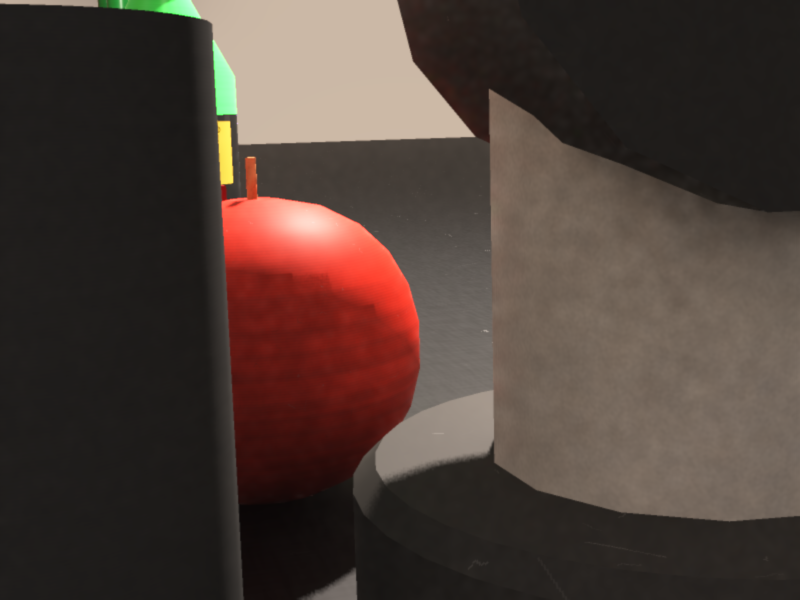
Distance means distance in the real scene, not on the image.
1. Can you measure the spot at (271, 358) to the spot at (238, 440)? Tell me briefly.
Close to 0.020 m.
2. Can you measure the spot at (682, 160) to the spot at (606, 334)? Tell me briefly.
Close to 0.035 m.
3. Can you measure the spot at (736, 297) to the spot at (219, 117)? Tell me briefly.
Close to 0.340 m.
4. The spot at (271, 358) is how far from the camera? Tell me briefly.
Around 0.237 m.
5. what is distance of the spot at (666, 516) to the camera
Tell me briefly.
Estimated at 0.161 m.
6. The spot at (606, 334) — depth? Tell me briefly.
Somewhere near 0.160 m.
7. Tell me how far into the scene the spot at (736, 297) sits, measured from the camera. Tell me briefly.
0.153 m or so.
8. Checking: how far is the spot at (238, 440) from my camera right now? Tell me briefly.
The spot at (238, 440) sits about 0.241 m away.
